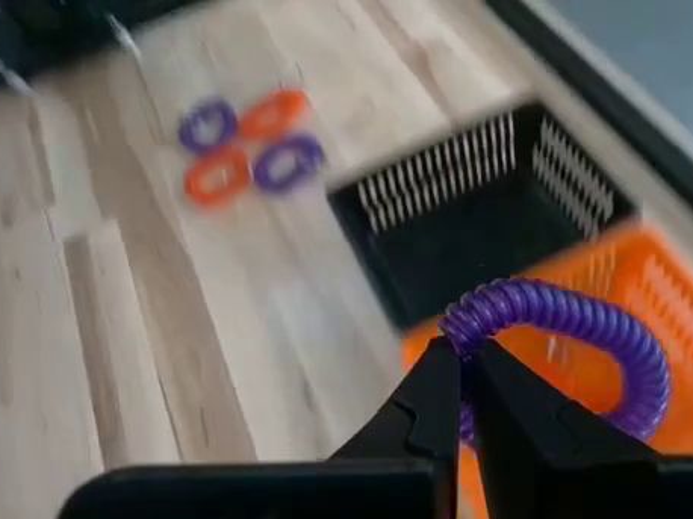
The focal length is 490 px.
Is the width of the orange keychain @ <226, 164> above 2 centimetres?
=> yes
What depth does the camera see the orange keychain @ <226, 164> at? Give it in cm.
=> about 38.9 centimetres
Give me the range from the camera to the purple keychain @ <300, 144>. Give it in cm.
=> about 39.0 centimetres
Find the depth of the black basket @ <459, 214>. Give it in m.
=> about 0.344 metres
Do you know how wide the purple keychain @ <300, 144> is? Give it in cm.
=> about 5.7 centimetres
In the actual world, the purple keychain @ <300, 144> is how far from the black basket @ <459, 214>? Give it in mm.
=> about 145 millimetres
